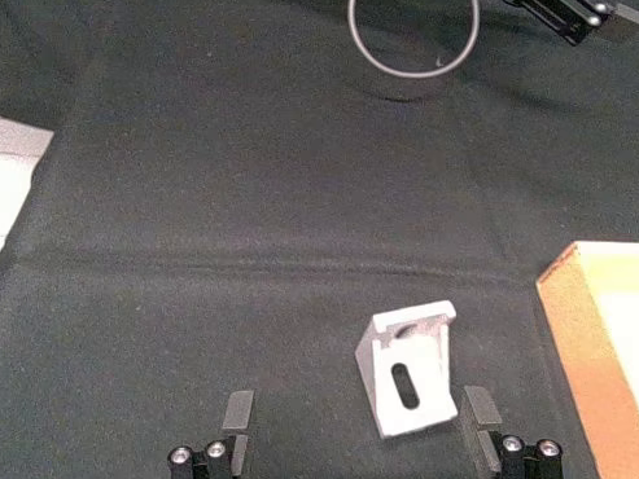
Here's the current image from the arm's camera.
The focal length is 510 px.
In this picture, how far from the camera is the bracket at (x=411, y=369)?
about 0.230 m
Looking at this photo, what's the depth of the surface at (x=270, y=271)?
about 0.254 m
The surface at (x=183, y=412) vs the surface at (x=201, y=203), which is nearer the lens?
the surface at (x=183, y=412)
i need the depth for the surface at (x=349, y=352)
about 0.236 m
What is the depth value of the surface at (x=405, y=249)?
about 0.274 m
